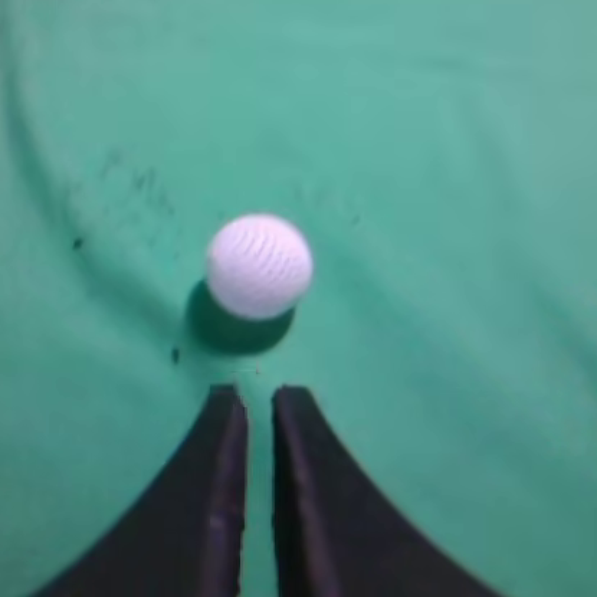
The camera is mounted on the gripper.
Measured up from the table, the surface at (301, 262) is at 2.8 cm.
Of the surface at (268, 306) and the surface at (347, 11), the surface at (268, 306) is higher.
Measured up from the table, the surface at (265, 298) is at 2.9 cm.
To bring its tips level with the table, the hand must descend 13.8 cm.
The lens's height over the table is 25.7 cm.
